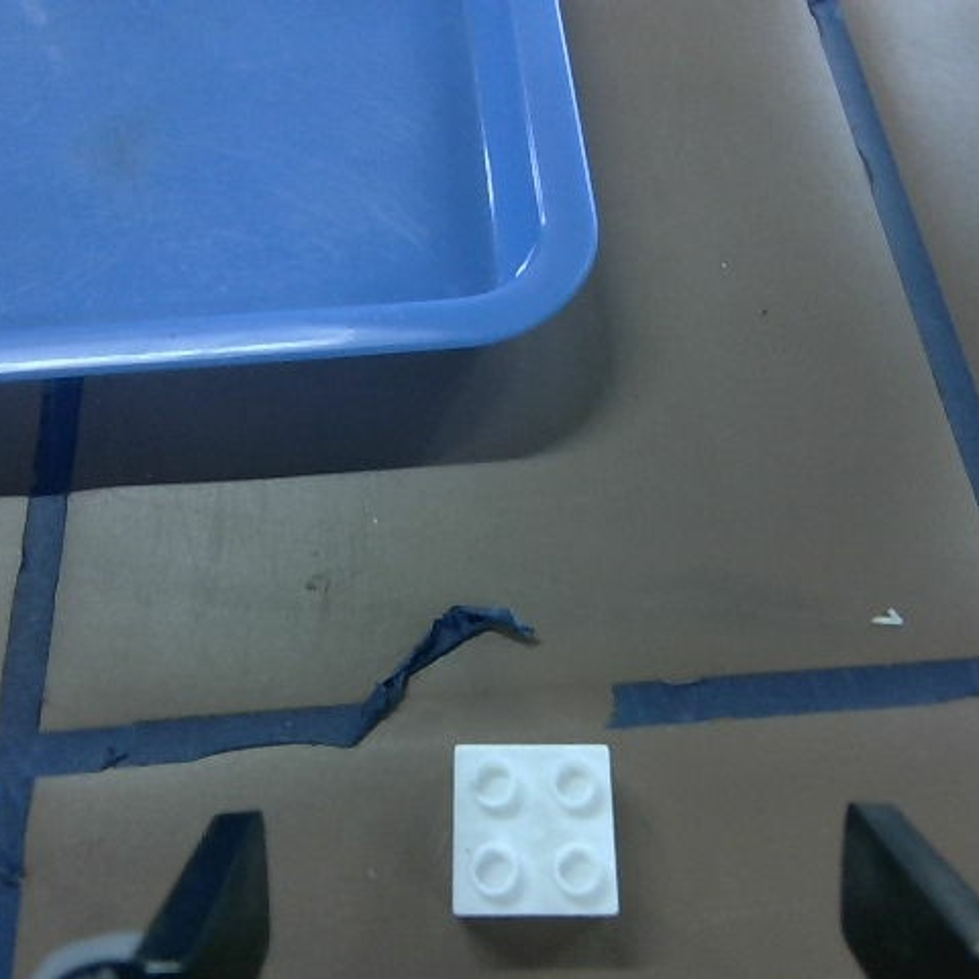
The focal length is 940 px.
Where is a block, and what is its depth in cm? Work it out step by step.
Location: (531, 804)
Edge pixels: (535, 745), (535, 914)
Span in pixels = 914 - 745 = 169 px
True span ~ 3.1 cm
Depth = focal length * true span / span in pixels = 940 * 3.1 / 169 = 17.2 cm
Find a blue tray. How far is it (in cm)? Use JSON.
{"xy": [74, 184], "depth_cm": 28.2}
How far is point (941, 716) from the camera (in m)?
0.212
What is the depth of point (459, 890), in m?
0.178
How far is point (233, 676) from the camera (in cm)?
21.7
